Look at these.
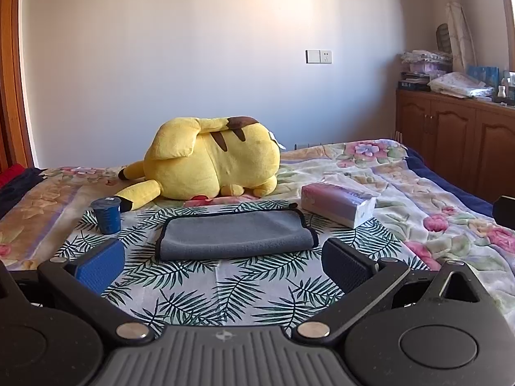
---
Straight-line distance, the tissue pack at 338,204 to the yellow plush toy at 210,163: 36.3 cm.
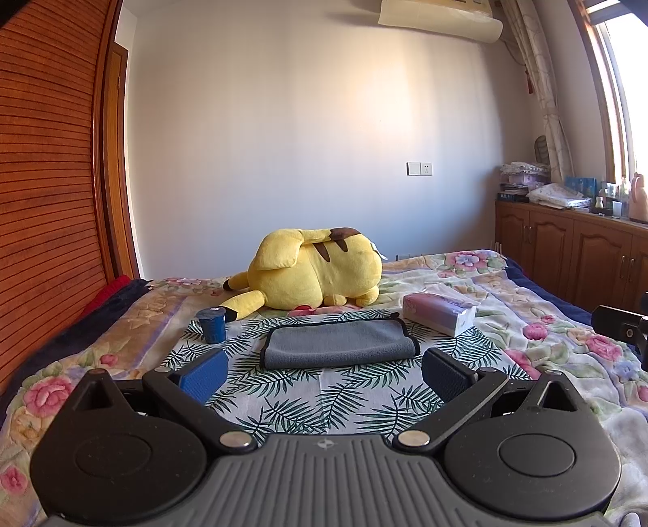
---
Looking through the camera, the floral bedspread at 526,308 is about 71.8 cm away.
